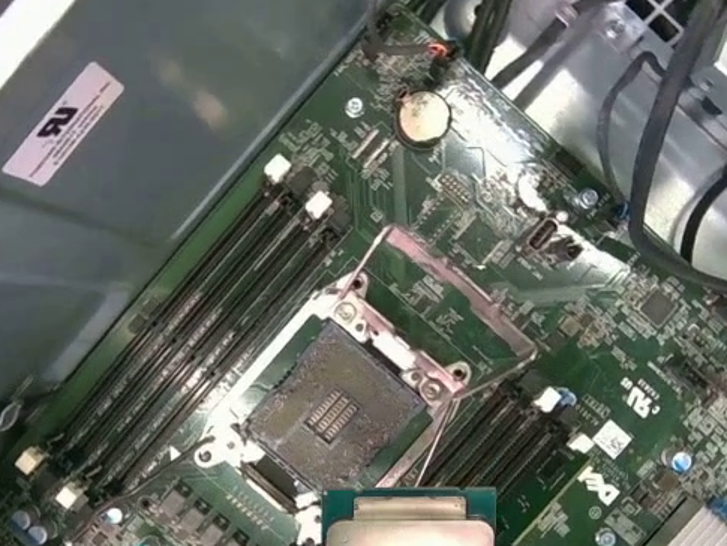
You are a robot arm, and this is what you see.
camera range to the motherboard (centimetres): 24.7
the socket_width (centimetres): 4.8
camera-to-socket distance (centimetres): 24.3
